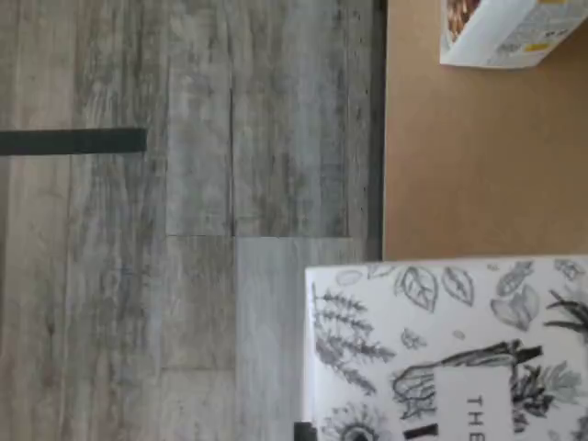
When you look at this picture and think about how far things are from the camera, which would you say is nearer, the point at column 209, row 374 or the point at column 519, row 33?
Answer:
the point at column 519, row 33
When you look at this picture and think about how far things are from the camera, which would you say is nearer, the point at column 283, row 23 or the point at column 460, row 197?
Answer:
the point at column 460, row 197
When you look at this picture and think about how far things are from the camera, which would you say is nearer, the point at column 157, row 417 or the point at column 423, row 254?
Answer:
the point at column 423, row 254
What is the distance between the camera and the point at column 101, row 402? No need to be exact.
Answer:
about 40 centimeters
